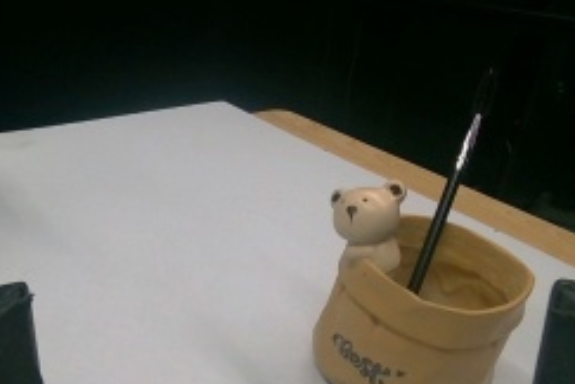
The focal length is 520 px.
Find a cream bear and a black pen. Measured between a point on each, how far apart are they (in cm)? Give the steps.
Cream bear: at (365, 221), depth ≈ 20.9 cm
Black pen: at (450, 193), depth ≈ 20.7 cm
Gap in the image plane ≈ 3.6 cm
Depth gap = 20.9 − 20.7 = 0.2 cm
Distance = √(gap in the image plane² + depth gap²) = √(3.6² + 0.2²) = 3.6 cm
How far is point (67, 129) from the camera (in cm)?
55.5
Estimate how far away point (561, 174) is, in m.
1.81
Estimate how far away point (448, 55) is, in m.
1.42
